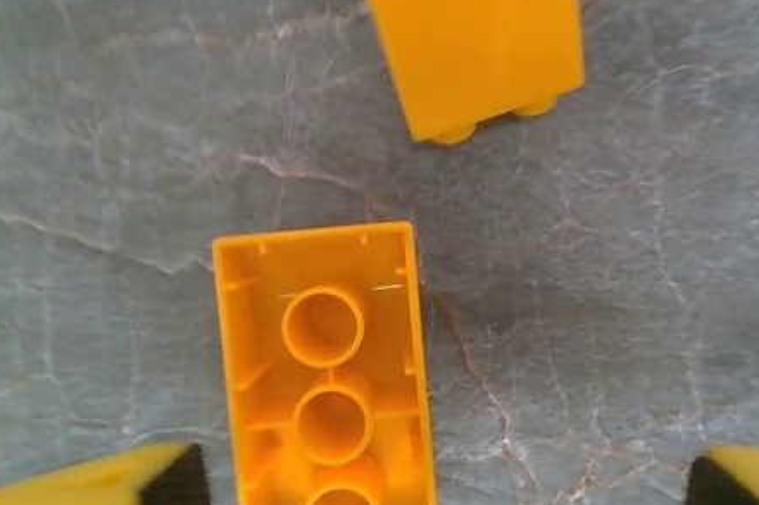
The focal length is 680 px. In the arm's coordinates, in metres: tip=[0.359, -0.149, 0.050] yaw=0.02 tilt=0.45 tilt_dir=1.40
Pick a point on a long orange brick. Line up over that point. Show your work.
Long orange brick: pixel (330, 423)
Spot straight below the gripper: (438, 438)
Offset right in the image ≈ -0.018 m
Offset up in the image ≈ 0.001 m
Image right, in the arm's axes = (cos(yaw), sin(yaw)) = (cos(0.02), sin(0.02)) = (1.000, 0.020)
Image up, in the arm's axes = (-sin(yaw), cos(yaw)) = (-0.020, 1.000)
Move = offset right * image right + offset up * image up = -0.018 * (1.000, 0.020) + 0.001 * (-0.020, 1.000) = (-0.018, 0.001) m
New position = tip + move = (0.359, -0.149) + (-0.018, 0.001) = (0.341, -0.148) m
Distance to move = sqrt((-0.018)^2 + 0.001^2) = 0.018 m
Lined up before the move (within 0.02 m)? 0.018 < 0.02, so yes
